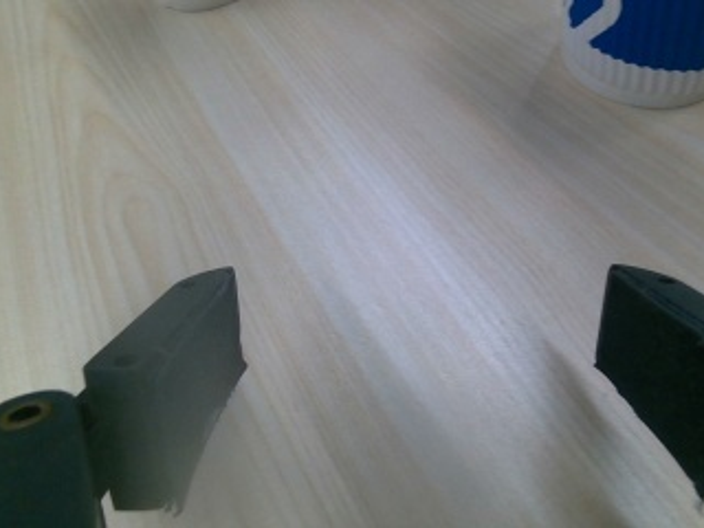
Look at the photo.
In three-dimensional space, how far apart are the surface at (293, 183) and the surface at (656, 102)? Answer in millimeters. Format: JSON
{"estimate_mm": 119}
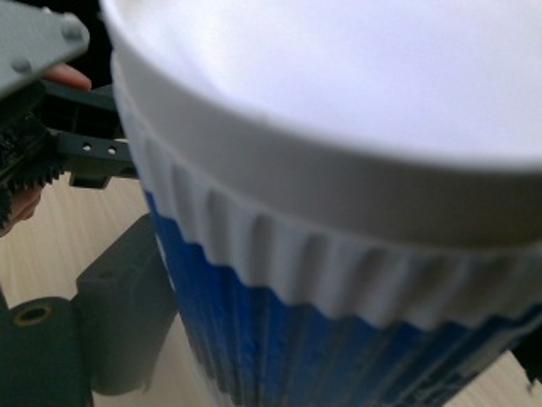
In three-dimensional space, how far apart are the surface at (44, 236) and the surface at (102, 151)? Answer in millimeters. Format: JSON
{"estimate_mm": 362}
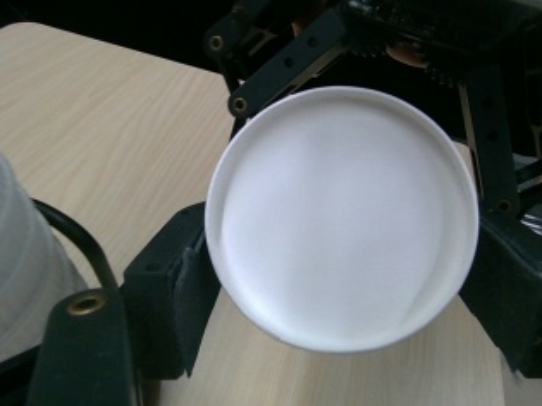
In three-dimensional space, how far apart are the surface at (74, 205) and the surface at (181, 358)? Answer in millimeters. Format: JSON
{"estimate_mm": 284}
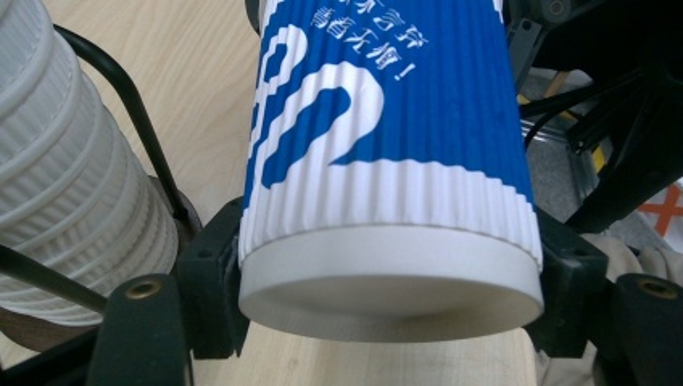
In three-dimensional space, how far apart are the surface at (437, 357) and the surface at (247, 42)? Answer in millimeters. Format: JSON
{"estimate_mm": 308}
